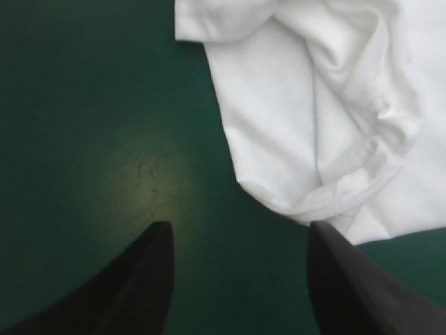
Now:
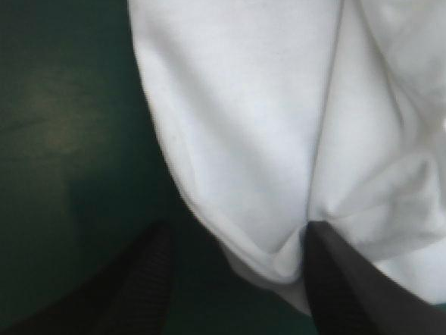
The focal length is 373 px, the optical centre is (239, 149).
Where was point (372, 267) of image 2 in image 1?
on the gripper
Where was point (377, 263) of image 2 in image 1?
[369, 215]
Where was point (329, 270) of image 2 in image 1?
on the gripper
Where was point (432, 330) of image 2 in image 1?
on the gripper
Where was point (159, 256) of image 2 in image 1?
on the gripper
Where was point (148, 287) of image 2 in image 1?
on the gripper
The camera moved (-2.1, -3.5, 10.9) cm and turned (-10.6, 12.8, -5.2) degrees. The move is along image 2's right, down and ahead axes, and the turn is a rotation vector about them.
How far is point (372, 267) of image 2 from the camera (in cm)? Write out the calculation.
Same point in image 1: it moves with the camera, so can't triangulate
Depth by eye ≈ 8.9 cm
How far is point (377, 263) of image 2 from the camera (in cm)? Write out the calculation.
Same point in image 1: (369, 215)
Lens distortion: small
Without the rotation = (369, 215) rotated by (10.6, -12.8, 5.2) degrees = (276, 151)
Parallax in y = 151 - 263 = -112 px
Pixels from centre = 151 - 149 = 2 px
Depth = (focal length · move down - pixels from centre · move ahead) / parallax = (373 · (-3.5) - 2 · 10.9) / (-112) = (-1305.5 - 21.8) / (-112) = -1327.3 / (-112) = 11.9 cm
